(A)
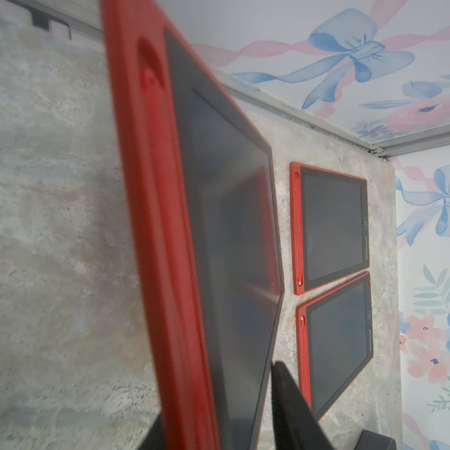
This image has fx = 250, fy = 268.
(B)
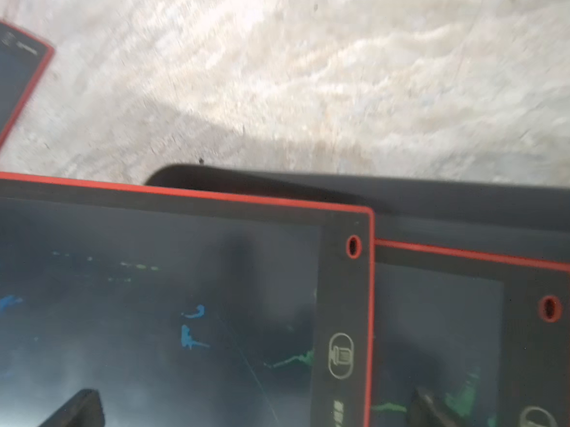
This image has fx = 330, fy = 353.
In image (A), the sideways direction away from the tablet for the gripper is left.
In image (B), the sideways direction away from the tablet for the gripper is right.
